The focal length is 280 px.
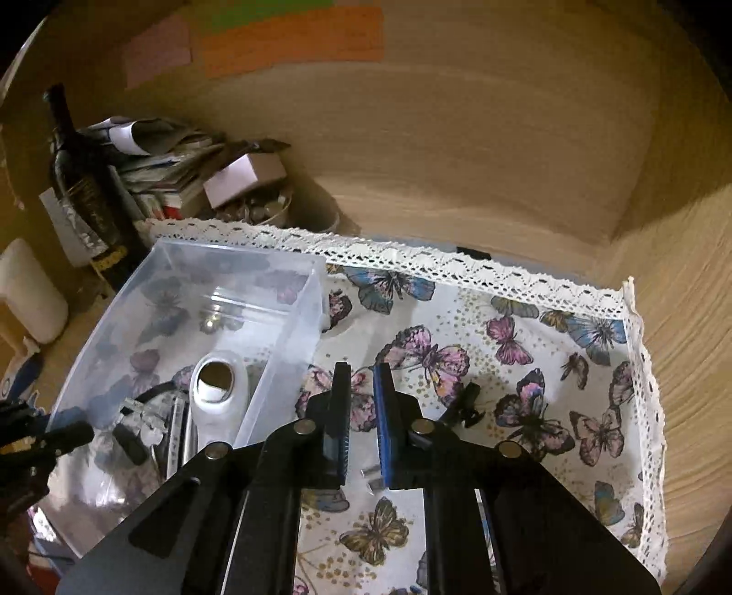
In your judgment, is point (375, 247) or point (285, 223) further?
point (285, 223)

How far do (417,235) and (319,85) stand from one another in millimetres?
217

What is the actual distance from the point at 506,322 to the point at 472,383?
0.076m

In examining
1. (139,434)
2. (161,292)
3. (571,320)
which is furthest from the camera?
(161,292)

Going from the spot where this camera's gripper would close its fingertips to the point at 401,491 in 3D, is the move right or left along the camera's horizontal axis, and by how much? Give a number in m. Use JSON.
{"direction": "right", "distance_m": 0.028}

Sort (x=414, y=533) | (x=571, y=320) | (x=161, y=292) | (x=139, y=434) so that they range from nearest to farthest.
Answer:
1. (x=414, y=533)
2. (x=139, y=434)
3. (x=571, y=320)
4. (x=161, y=292)

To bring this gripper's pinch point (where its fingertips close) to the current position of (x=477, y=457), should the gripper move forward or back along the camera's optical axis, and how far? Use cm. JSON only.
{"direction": "back", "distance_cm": 6.4}

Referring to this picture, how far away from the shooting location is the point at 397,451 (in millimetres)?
71

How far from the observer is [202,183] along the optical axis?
0.267 metres

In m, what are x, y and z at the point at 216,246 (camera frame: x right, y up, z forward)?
(-0.111, 0.044, 0.197)

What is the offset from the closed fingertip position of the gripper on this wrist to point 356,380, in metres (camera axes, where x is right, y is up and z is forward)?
(-0.003, -0.022, 0.079)

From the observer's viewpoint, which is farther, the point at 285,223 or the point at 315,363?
the point at 285,223

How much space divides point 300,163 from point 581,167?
0.333 m

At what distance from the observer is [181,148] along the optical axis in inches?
9.80

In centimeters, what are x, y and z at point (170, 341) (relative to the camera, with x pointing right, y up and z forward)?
(-18.0, -3.6, 22.6)

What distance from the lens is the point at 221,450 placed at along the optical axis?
66mm

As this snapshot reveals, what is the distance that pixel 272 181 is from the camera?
29.7 centimetres

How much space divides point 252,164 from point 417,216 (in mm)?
200

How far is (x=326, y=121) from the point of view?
10.38 inches

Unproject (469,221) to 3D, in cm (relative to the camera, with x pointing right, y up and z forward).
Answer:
(13.5, 9.9, 31.4)

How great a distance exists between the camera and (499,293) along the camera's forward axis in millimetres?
261

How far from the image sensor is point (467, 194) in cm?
29.0

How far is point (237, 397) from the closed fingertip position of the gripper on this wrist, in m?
0.091

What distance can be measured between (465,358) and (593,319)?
0.169 metres

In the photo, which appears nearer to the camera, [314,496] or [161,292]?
[314,496]

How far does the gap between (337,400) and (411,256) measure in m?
0.207

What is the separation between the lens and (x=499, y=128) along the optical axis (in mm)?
222
